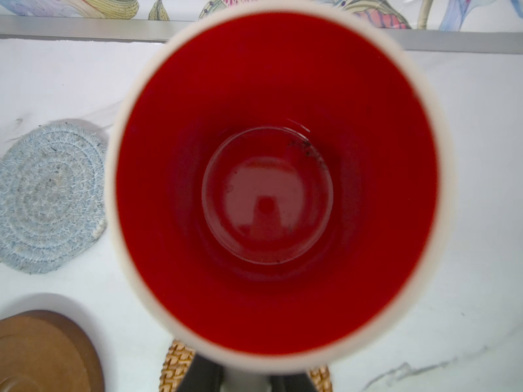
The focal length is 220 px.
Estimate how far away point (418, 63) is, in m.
0.174
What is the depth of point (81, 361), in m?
0.137
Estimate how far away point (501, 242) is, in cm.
14.5
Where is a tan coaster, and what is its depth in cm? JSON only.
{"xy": [34, 351], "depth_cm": 14.1}
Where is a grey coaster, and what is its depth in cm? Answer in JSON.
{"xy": [42, 211], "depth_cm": 16.3}
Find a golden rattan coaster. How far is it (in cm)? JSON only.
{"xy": [180, 355], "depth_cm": 14.0}
